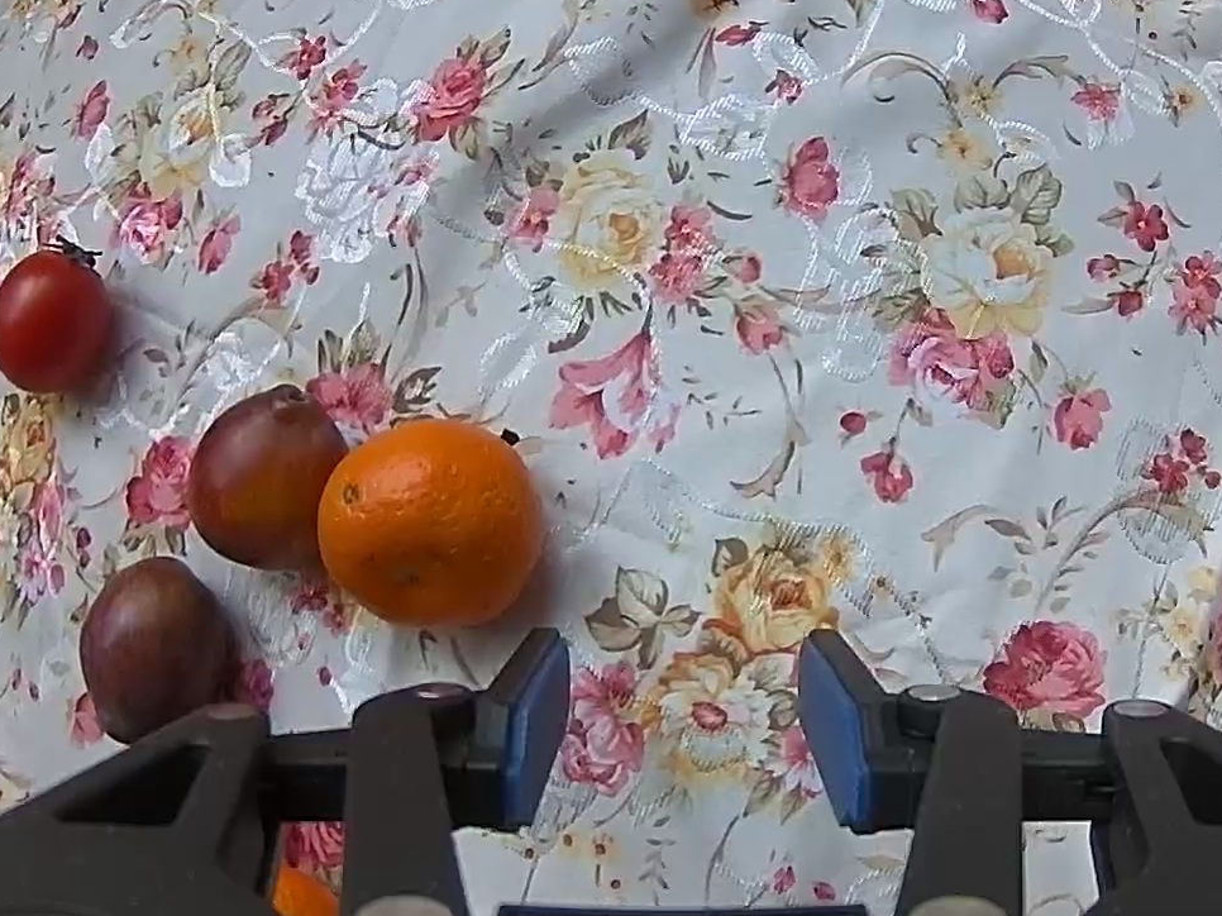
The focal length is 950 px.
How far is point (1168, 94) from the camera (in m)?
0.195
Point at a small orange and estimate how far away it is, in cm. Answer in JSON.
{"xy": [425, 518], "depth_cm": 15.8}
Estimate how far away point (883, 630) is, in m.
0.183
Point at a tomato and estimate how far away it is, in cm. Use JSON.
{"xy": [53, 313], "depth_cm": 18.4}
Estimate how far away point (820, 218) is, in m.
0.196
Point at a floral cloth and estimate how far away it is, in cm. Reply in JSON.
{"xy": [868, 72], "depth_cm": 19.8}
